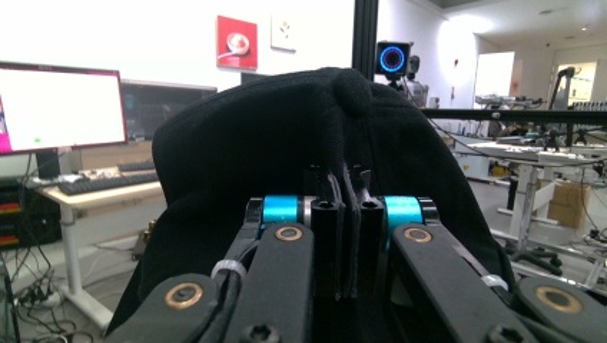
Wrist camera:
Pixel (526,175) sits 2.17 metres from the camera.
Pixel (274,150) and pixel (526,175) are 2.60 metres apart.
In this image, the depth of pixel (69,276) is roughly 1.56 metres.
Pixel (358,242) lies at roughly 0.09 metres from the camera.
